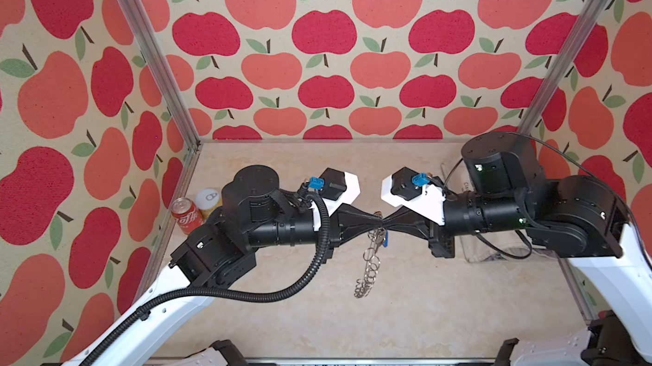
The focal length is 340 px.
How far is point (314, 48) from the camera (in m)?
1.02
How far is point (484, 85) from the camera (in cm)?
110.9
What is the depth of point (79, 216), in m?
0.73
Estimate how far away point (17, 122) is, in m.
0.59
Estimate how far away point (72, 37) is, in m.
0.71
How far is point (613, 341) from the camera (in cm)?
45.1
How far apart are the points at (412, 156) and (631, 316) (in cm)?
85.0
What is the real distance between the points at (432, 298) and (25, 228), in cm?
87.5
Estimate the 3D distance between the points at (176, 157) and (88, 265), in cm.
51.7
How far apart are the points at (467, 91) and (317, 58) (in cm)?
50.3
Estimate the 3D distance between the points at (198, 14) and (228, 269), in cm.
79.7
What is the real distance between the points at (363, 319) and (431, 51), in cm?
78.9
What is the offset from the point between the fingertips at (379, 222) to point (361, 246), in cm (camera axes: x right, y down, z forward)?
-2.7, 3.7, 0.0
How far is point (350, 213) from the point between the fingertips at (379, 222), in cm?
5.5
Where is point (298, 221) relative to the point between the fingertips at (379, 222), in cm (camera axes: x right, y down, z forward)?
-12.0, -0.8, -4.7
